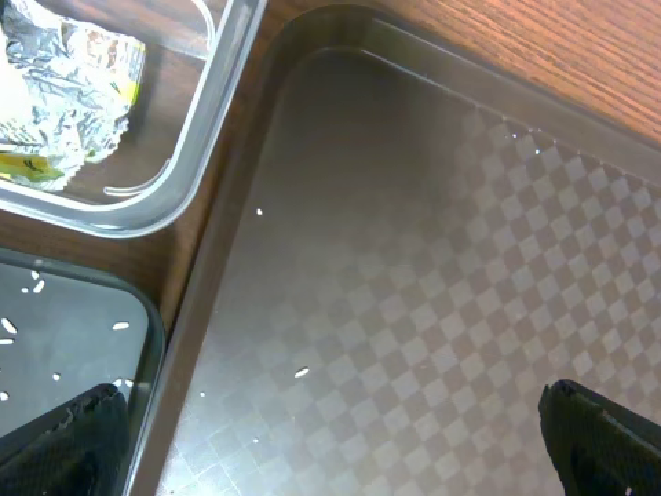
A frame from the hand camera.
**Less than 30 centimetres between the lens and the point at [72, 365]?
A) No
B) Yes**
B)

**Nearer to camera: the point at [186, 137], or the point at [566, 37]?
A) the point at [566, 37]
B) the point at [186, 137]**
B)

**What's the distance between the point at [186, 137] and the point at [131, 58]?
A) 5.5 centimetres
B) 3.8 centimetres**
B)

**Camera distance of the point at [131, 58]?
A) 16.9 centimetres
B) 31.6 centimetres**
A)

